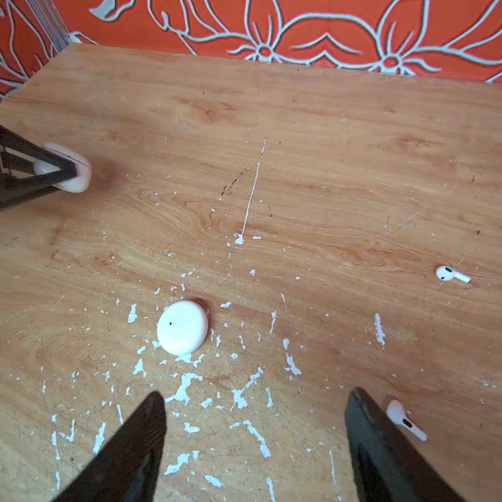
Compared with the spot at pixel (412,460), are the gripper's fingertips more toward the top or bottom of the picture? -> top
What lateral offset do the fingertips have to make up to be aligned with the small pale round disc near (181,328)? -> left 2.7 inches
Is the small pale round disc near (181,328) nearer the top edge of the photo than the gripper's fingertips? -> yes
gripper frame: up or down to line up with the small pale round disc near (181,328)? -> down
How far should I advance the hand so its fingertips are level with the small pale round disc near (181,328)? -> approximately 5.7 inches
